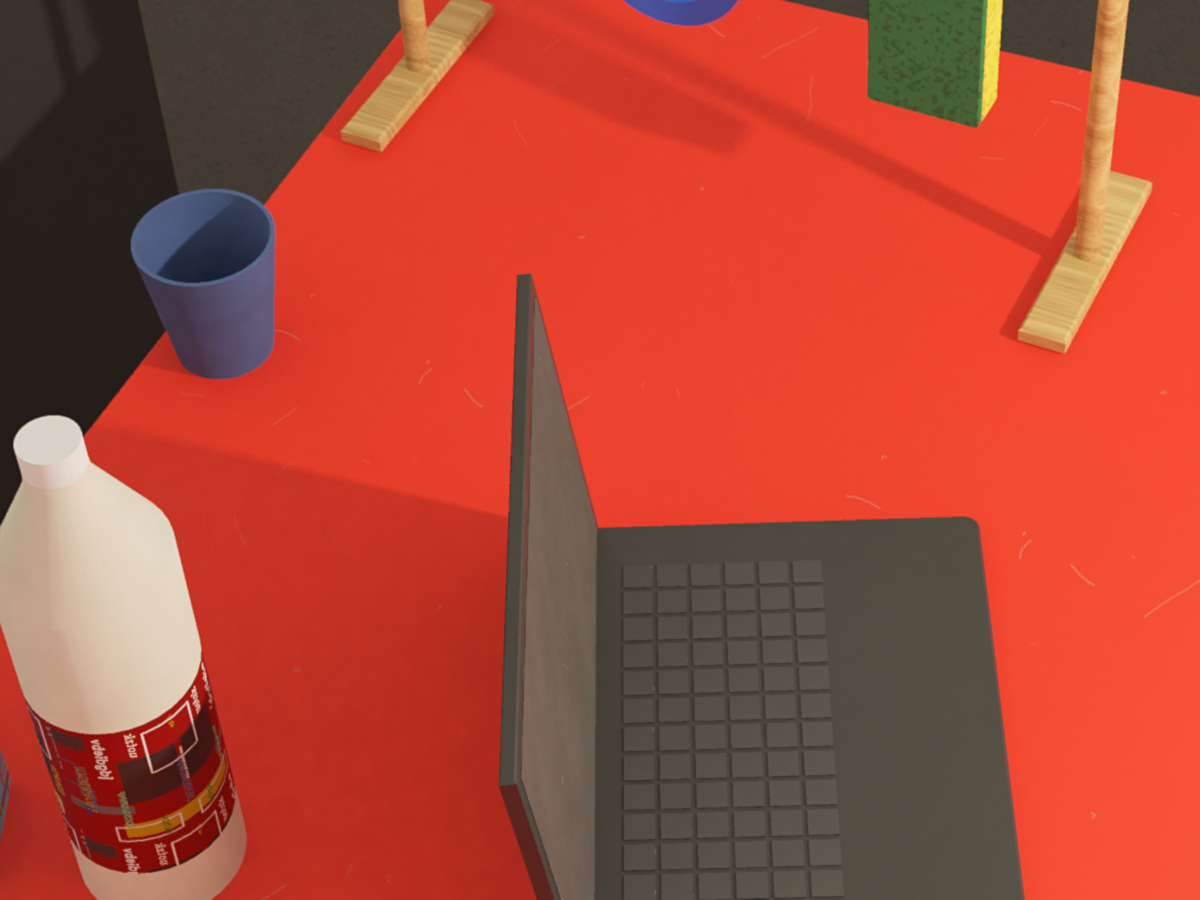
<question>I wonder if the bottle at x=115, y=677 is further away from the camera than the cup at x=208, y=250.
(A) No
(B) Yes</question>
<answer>A</answer>
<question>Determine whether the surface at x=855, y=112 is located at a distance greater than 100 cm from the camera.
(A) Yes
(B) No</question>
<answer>A</answer>
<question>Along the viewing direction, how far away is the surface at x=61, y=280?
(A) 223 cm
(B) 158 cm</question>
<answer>A</answer>
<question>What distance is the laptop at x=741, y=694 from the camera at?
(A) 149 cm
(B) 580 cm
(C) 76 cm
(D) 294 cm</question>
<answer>A</answer>
